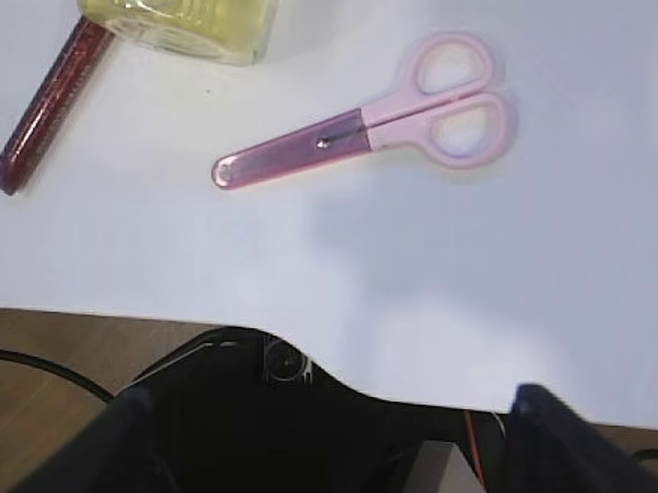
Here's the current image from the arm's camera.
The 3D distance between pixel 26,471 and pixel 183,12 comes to 1166 mm.
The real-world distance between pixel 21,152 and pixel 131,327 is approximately 875 mm.
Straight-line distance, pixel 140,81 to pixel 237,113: 49 mm.
